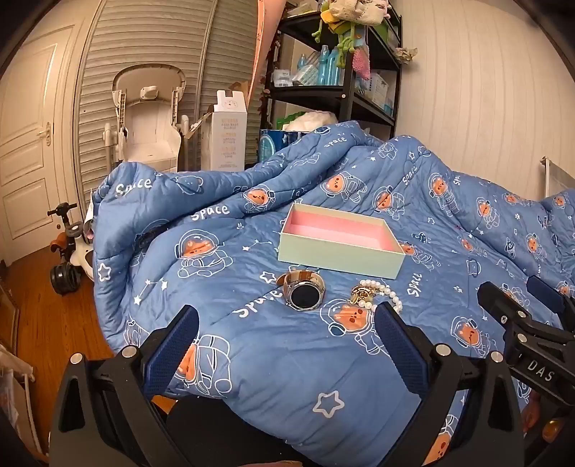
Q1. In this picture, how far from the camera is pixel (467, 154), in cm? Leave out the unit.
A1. 99.0

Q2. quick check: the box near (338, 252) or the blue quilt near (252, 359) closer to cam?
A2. blue quilt

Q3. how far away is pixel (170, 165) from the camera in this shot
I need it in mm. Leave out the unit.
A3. 1085

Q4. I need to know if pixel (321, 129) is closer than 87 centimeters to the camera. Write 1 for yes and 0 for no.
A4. 1

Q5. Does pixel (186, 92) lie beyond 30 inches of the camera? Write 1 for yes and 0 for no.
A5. 1

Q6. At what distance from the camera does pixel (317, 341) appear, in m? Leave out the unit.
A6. 0.208

